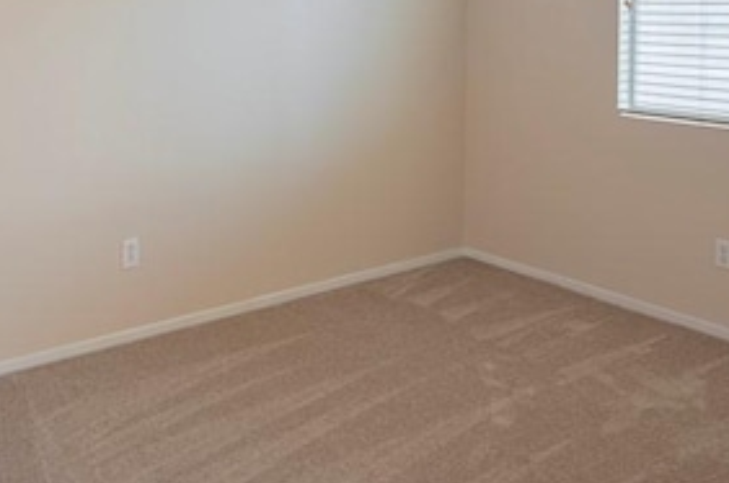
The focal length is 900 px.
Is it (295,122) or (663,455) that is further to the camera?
(295,122)

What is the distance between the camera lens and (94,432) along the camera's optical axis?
292 cm

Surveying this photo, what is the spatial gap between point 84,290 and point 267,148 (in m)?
1.05

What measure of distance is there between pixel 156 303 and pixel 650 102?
2.38 meters

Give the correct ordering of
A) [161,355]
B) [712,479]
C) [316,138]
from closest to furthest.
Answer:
1. [712,479]
2. [161,355]
3. [316,138]

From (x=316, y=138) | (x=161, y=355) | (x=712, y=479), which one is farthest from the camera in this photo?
(x=316, y=138)

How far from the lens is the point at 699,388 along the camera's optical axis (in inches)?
138

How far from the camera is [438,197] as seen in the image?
194 inches

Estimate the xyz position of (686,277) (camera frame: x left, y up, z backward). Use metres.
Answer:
(-1.38, -0.14, -4.15)

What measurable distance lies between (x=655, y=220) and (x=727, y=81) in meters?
0.69

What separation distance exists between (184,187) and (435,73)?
5.39ft

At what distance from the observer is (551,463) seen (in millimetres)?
2887

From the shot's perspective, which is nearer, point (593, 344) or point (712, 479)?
point (712, 479)

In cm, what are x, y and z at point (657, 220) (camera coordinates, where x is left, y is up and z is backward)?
(-129, 11, -421)

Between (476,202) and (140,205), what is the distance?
2.05 meters

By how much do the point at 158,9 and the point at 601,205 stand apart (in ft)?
7.44

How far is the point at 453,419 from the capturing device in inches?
124

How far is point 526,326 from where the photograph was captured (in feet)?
13.3

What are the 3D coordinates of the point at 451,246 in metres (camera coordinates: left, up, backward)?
(-0.46, -0.01, -5.06)

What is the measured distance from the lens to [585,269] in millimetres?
4544

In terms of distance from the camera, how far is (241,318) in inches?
158

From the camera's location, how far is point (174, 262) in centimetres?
380

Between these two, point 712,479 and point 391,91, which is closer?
point 712,479
